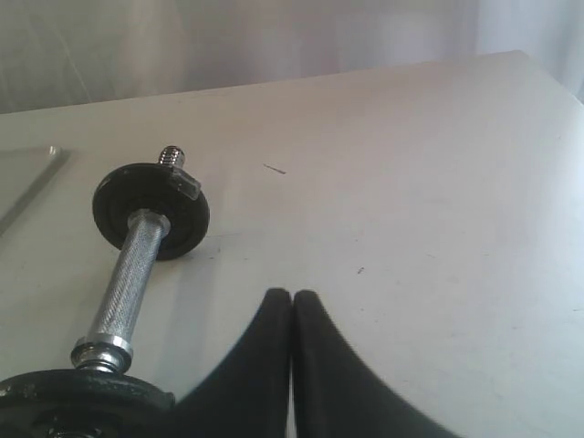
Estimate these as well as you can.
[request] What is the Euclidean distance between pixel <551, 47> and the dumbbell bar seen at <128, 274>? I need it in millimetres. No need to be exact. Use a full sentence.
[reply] The distance of pixel <551, 47> from the dumbbell bar seen at <128, 274> is about 736 mm.
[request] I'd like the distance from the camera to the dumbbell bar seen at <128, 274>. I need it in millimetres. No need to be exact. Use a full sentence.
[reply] The dumbbell bar seen at <128, 274> is at a depth of 316 mm.
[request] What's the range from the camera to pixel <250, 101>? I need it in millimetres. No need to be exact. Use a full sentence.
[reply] Pixel <250, 101> appears at a camera distance of 677 mm.
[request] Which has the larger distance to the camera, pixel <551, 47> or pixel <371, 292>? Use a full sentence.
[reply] Out of pixel <551, 47> and pixel <371, 292>, the one further from the camera is pixel <551, 47>.
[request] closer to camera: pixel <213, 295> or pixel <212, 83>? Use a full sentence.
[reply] Measured from the camera, the closer of pixel <213, 295> and pixel <212, 83> is pixel <213, 295>.
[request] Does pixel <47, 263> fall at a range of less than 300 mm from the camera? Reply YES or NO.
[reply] NO.
